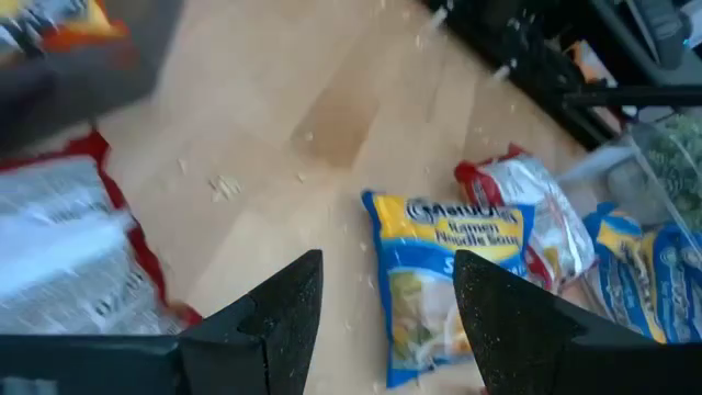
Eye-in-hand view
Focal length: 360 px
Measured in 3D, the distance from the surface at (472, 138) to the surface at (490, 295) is 324 mm.
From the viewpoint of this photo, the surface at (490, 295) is 82 mm away.
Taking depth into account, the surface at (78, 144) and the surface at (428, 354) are 206 mm apart.
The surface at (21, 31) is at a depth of 136 mm.
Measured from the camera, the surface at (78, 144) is 157 mm away.
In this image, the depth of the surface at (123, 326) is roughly 128 mm.
